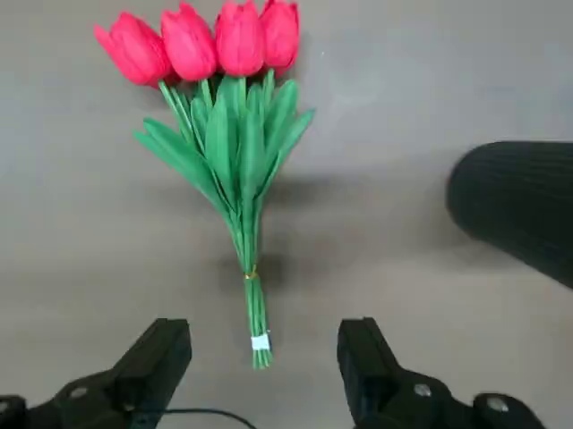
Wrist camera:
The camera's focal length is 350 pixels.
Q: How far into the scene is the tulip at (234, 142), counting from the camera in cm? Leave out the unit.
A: 26.3
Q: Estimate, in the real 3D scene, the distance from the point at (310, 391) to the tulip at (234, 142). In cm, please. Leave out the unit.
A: 28.7
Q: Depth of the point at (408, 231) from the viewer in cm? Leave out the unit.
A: 34.3
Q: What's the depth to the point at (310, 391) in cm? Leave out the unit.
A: 38.6
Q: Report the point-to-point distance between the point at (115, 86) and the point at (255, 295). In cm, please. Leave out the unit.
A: 23.6
